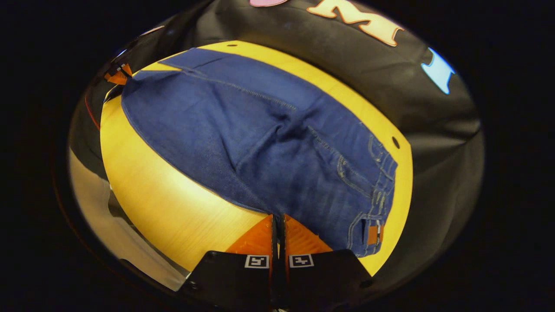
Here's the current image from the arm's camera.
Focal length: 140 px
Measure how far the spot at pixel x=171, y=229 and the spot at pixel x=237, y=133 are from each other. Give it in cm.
roughly 19.5 cm
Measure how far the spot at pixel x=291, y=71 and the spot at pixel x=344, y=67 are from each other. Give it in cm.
roughly 19.1 cm
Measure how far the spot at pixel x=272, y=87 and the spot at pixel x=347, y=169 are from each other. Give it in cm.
roughly 23.4 cm
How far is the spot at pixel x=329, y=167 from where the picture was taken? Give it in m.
roughly 0.219 m
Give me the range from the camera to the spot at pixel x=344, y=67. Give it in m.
roughly 0.326 m
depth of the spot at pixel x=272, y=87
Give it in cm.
roughly 25.2 cm
